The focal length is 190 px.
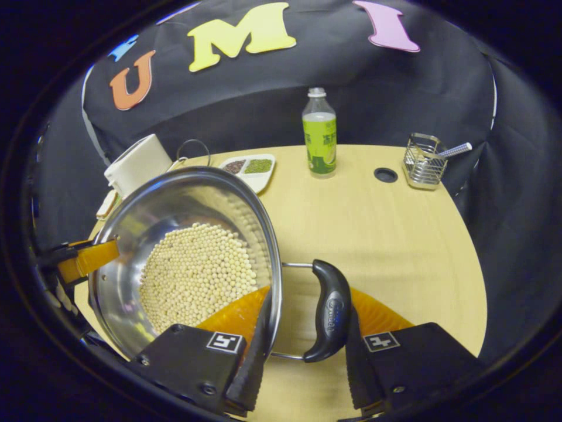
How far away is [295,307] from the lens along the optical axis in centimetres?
22.2

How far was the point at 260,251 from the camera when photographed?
0.581 ft

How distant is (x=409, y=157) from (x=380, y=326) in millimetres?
407

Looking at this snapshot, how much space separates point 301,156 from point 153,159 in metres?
0.495

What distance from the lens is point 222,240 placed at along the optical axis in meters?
0.222

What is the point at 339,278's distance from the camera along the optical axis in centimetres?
11.6

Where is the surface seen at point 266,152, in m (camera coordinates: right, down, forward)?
(-0.046, -0.192, 0.521)

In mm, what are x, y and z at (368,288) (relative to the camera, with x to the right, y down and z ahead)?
(121, 123, 221)

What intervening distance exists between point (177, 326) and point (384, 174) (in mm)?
456

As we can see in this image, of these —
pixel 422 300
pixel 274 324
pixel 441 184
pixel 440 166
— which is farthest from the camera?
pixel 441 184

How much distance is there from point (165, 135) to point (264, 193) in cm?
57.6

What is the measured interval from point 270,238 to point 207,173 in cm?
11.9

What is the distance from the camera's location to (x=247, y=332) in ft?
0.251

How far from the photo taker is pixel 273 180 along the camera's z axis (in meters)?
0.426

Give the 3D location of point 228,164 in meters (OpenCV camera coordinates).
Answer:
(-0.144, -0.140, 0.479)

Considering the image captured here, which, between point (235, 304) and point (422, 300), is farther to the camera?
point (422, 300)

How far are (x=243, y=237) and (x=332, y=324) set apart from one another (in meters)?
0.143

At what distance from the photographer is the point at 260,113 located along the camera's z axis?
0.527m

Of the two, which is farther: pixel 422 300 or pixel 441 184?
pixel 441 184

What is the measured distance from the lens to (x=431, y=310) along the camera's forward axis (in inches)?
6.43

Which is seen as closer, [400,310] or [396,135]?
[400,310]

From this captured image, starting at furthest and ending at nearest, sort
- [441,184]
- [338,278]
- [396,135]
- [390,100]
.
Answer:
[396,135]
[390,100]
[441,184]
[338,278]

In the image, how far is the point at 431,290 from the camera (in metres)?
0.185
